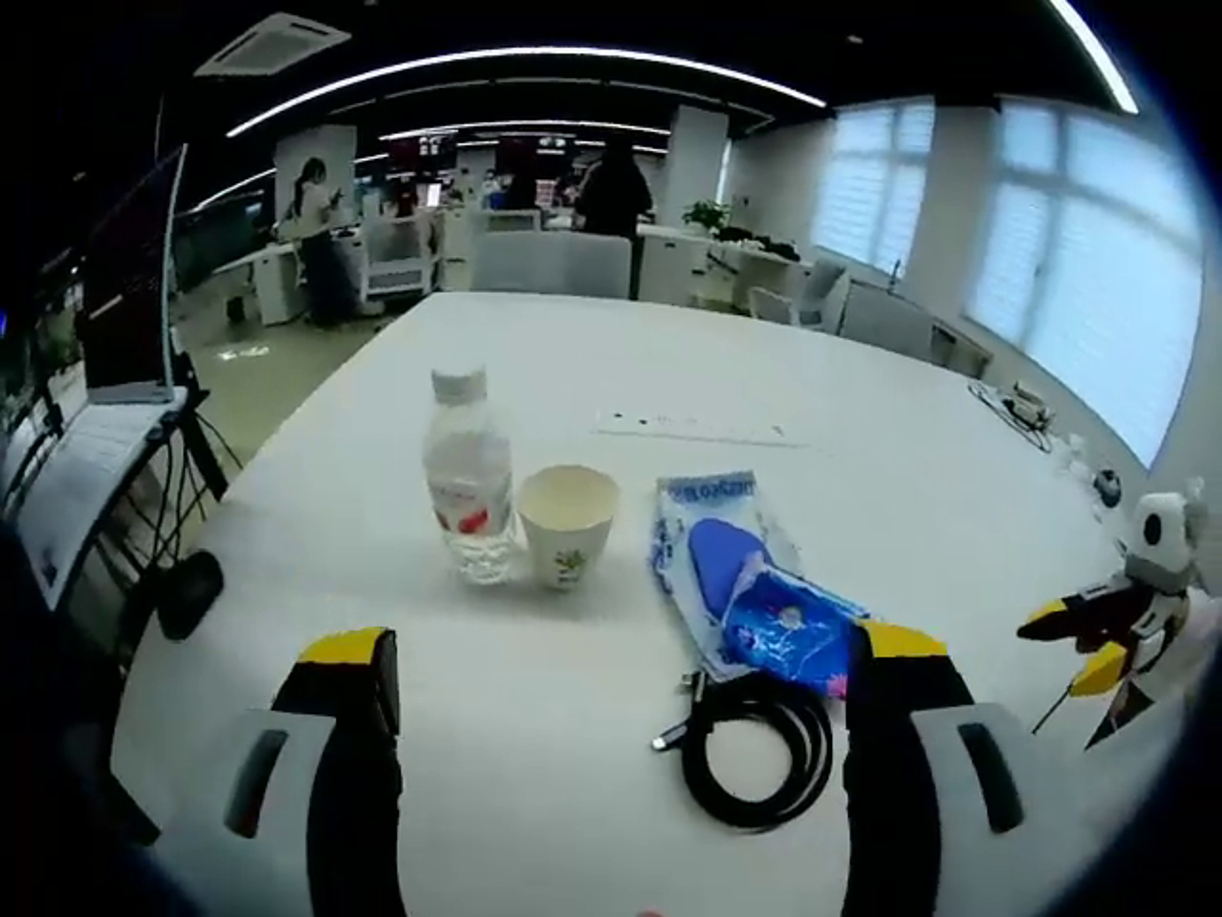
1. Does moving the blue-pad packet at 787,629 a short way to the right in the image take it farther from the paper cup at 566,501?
yes
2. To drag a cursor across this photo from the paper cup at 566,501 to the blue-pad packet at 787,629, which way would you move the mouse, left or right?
right
